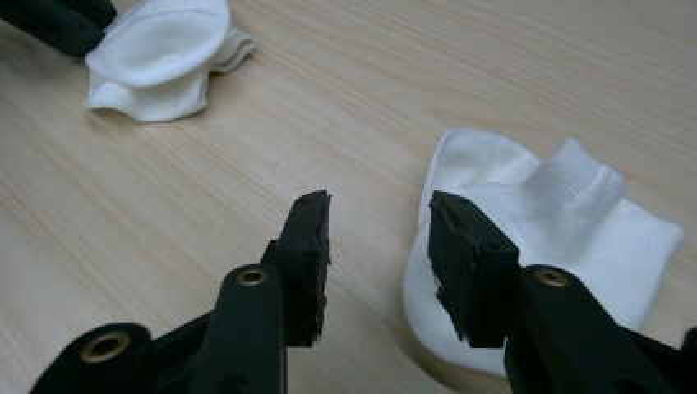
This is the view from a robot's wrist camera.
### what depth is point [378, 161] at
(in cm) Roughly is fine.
17 centimetres

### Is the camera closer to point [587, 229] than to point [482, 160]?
yes

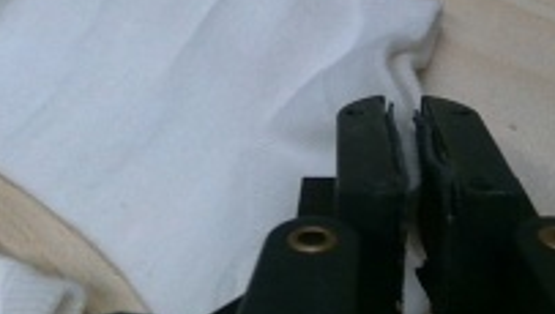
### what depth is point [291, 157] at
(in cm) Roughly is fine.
10 centimetres

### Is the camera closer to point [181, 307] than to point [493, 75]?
yes

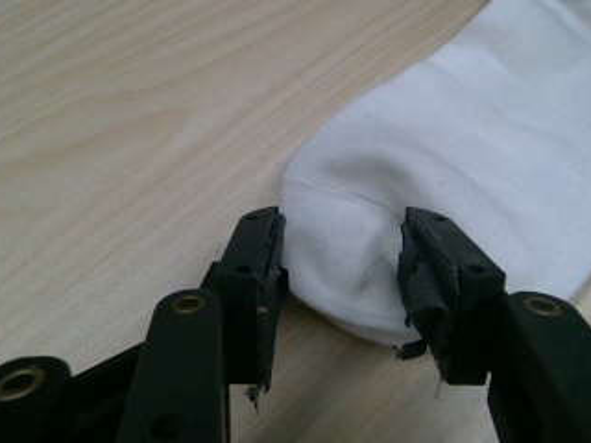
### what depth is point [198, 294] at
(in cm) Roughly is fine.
7 centimetres

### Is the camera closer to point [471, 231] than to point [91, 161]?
yes

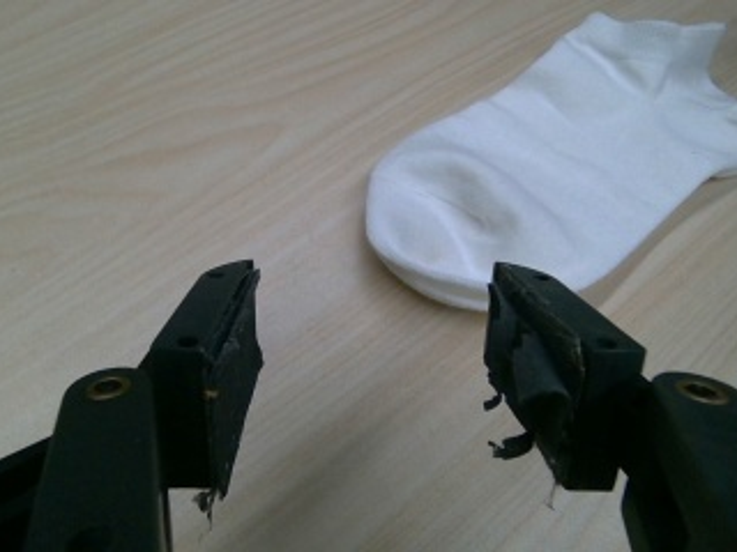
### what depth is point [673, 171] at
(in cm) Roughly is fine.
20 centimetres

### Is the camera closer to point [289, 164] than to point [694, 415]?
no

